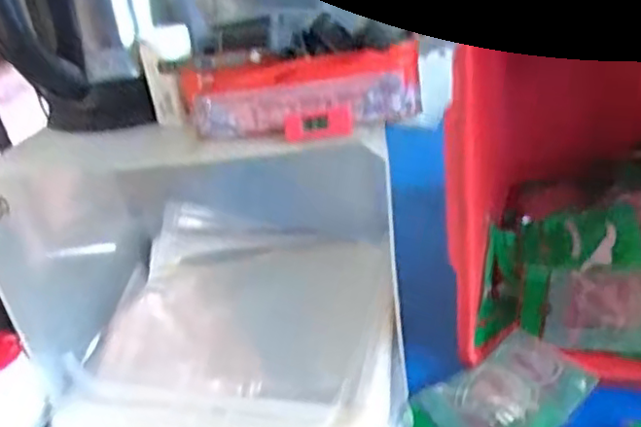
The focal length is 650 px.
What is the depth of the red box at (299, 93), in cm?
52.2
